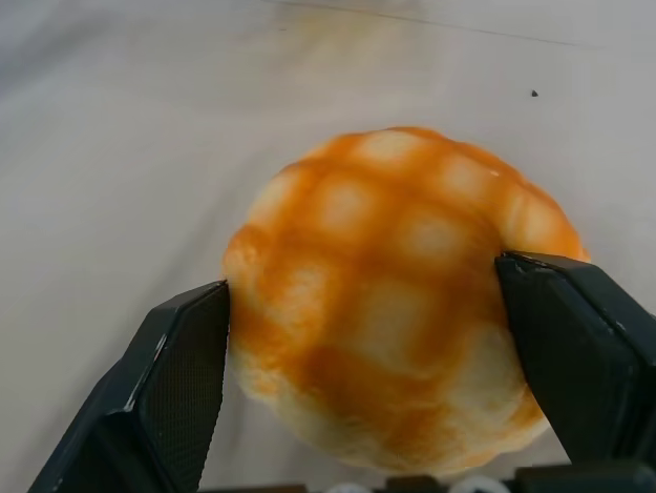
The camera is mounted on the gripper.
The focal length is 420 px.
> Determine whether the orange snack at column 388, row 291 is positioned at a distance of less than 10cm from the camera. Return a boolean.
true
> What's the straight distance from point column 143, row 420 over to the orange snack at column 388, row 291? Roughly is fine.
roughly 5cm
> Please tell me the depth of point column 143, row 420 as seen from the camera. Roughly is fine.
roughly 6cm
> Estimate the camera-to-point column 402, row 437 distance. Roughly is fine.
roughly 8cm
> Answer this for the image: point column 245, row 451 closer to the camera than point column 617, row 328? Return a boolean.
false
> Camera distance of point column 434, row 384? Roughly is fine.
roughly 8cm
